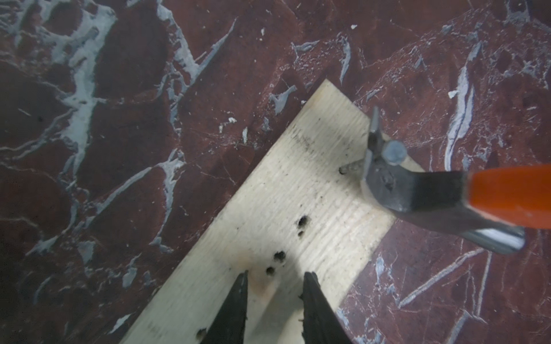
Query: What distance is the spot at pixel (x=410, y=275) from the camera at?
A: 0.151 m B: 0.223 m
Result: A
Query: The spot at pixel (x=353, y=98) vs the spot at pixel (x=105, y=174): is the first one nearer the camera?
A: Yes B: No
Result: B
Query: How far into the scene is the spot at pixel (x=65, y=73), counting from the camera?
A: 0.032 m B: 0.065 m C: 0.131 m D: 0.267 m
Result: C
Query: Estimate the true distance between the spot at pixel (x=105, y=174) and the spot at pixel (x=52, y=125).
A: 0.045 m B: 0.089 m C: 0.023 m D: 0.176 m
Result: A
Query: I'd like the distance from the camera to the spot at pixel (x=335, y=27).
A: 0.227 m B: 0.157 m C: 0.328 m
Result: B
